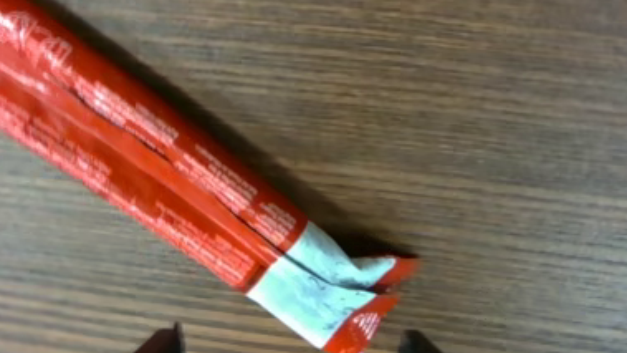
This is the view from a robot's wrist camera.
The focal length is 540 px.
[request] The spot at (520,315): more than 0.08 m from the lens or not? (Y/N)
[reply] Y
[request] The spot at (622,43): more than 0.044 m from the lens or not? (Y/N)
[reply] Y
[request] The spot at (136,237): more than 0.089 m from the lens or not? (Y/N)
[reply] Y
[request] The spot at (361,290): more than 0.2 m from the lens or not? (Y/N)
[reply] N
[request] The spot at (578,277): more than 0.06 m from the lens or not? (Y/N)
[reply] Y
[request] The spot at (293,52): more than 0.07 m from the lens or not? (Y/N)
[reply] Y
